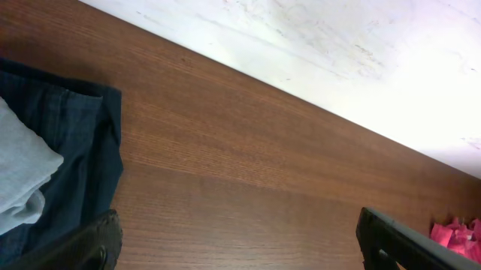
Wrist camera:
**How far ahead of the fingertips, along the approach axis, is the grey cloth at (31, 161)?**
6.5 cm

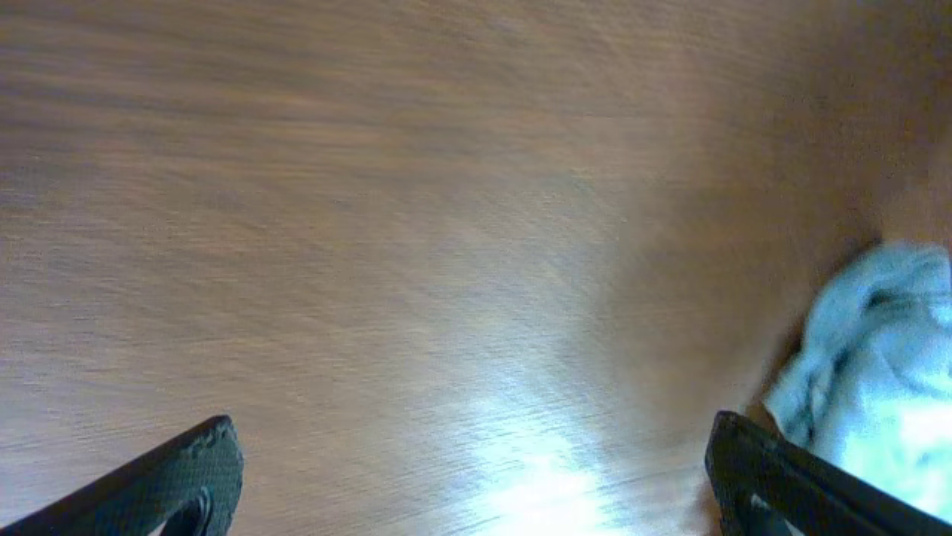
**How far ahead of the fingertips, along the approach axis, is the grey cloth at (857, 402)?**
10.5 cm

